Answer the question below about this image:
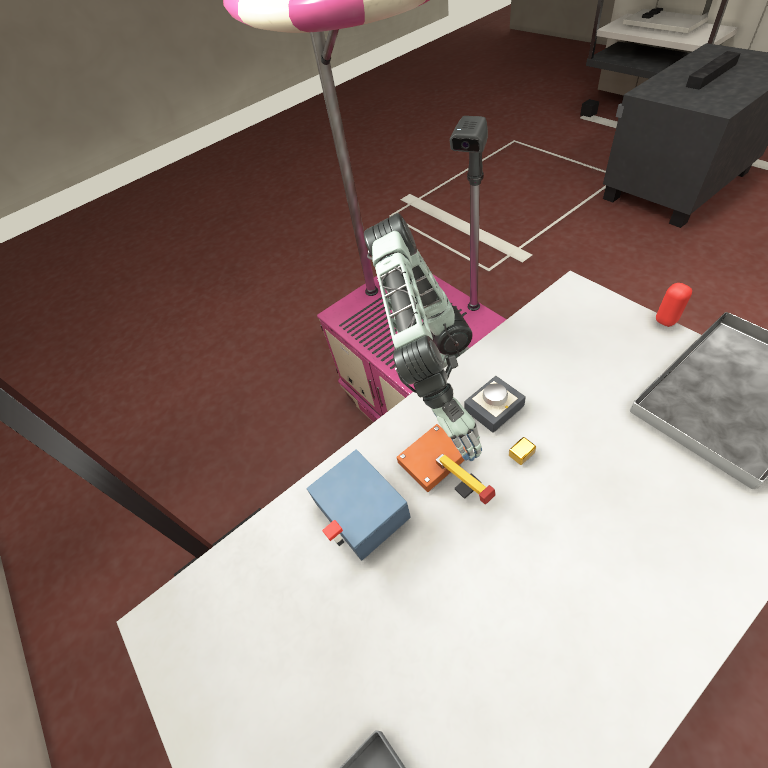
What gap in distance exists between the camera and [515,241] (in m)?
3.118

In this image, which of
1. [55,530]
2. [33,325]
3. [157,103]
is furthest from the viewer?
[157,103]

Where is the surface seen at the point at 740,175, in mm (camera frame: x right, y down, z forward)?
(2453, -1434, 3196)

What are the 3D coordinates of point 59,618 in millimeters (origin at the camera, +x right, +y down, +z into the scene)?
(-1393, 1007, 1994)

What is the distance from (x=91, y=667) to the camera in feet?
6.087

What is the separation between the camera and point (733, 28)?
322.6 cm

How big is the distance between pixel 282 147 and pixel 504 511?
14.567 feet

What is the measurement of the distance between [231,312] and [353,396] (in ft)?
4.183

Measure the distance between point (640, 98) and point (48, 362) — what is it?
3986 mm

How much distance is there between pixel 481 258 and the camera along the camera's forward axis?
10.039ft

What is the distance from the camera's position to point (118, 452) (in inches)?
98.44

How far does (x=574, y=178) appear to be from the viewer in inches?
136.76

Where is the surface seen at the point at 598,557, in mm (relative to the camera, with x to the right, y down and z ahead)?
(483, 391, 1046)

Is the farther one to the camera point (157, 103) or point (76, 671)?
point (157, 103)

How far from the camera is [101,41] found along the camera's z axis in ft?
13.725

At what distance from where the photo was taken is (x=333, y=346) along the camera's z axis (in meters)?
2.096

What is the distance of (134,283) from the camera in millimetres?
3450

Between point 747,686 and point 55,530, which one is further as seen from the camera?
point 55,530

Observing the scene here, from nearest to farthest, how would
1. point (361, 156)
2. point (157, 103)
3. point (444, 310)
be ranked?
point (444, 310) < point (361, 156) < point (157, 103)

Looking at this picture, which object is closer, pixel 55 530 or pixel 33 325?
pixel 55 530

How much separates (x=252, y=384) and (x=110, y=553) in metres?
1.066

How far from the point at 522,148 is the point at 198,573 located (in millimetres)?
3963

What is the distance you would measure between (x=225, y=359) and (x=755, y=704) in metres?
2.797
